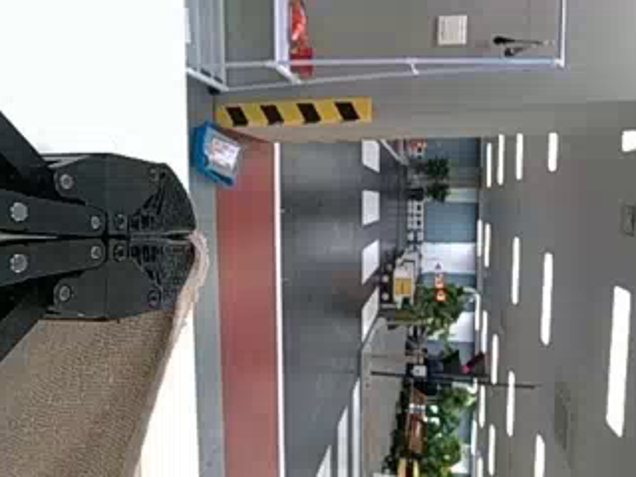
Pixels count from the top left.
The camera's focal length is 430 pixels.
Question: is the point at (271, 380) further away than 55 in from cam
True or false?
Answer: true

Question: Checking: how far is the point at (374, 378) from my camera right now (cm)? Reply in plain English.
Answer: Relative to the camera, the point at (374, 378) sits at a depth of 746.6 cm.

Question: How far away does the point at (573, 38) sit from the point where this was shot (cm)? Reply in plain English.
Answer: The camera sees the point at (573, 38) at a depth of 172.1 cm.

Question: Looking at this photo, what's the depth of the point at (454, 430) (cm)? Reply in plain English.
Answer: The camera sees the point at (454, 430) at a depth of 1182.5 cm.

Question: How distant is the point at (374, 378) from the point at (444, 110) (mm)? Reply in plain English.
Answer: The real-world distance between the point at (444, 110) and the point at (374, 378) is approximately 6338 mm.

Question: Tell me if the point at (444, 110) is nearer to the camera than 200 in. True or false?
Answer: true

